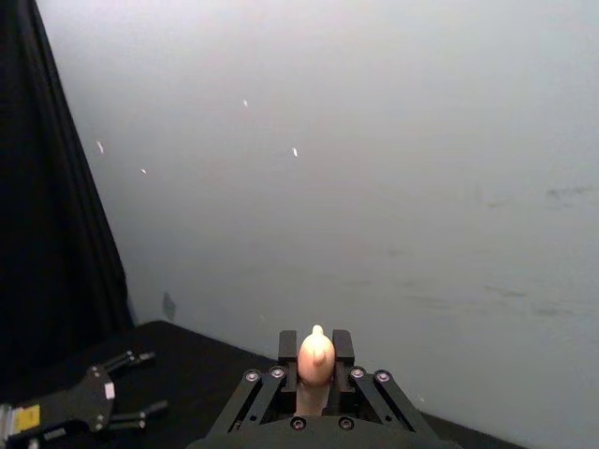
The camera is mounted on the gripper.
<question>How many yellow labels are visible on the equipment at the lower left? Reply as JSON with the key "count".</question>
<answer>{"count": 1}</answer>
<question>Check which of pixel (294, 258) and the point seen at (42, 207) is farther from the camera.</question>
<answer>The point seen at (42, 207).</answer>
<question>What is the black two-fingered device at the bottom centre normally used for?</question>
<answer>Gripping and holding objects</answer>
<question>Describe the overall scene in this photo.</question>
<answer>A black gripper at the bottom of the view holds a smooth, peach-coloured object with a rounded knob on top. Behind it is a plain grey wall with a few scuffs and small white marks, with black fabric at the left. Another dark gripper rests on a black surface at the lower left.</answer>
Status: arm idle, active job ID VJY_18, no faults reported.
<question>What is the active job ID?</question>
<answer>VJY_18</answer>
